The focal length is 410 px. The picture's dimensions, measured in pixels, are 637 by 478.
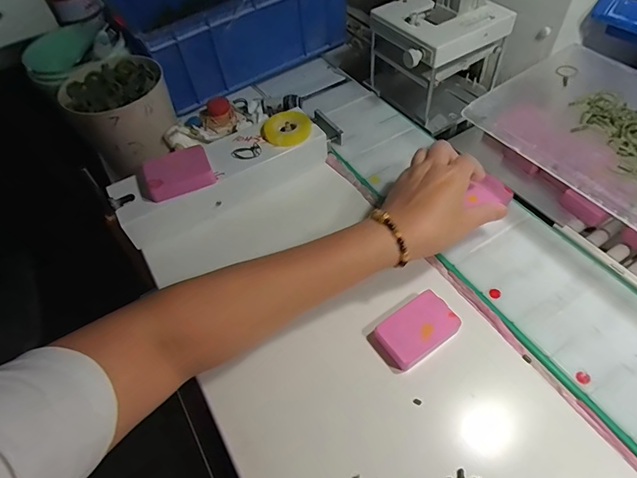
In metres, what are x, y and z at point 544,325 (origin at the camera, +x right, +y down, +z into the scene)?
(0.204, 0.078, 0.369)

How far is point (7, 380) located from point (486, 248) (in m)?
0.40

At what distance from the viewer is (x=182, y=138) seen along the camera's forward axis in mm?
502

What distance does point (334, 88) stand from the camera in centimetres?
63.1

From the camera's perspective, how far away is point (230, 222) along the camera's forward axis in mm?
503

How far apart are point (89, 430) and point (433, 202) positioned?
0.961ft

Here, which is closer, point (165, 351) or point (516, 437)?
point (165, 351)

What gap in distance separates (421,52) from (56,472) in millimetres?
501

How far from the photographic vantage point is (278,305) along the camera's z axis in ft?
1.07

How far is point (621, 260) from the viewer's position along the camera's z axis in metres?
0.42

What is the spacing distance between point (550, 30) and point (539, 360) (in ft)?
1.30

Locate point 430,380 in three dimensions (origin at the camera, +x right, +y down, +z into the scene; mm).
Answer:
(98, 124, 360)

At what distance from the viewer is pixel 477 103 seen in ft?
1.41

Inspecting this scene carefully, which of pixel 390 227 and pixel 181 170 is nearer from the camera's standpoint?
pixel 390 227

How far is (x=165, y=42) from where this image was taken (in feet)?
1.74

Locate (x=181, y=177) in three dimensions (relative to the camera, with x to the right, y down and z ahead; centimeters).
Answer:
(-14.9, -6.7, 44.6)

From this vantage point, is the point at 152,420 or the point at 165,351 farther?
the point at 152,420

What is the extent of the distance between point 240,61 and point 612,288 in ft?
1.81

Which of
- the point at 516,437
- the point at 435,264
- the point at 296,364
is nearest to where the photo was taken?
the point at 516,437

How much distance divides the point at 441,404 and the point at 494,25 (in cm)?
43.7

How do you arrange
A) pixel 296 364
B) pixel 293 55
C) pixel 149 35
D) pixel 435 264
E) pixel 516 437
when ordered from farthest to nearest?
1. pixel 293 55
2. pixel 149 35
3. pixel 435 264
4. pixel 296 364
5. pixel 516 437

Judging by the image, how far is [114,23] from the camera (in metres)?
0.53

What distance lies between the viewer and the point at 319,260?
336mm
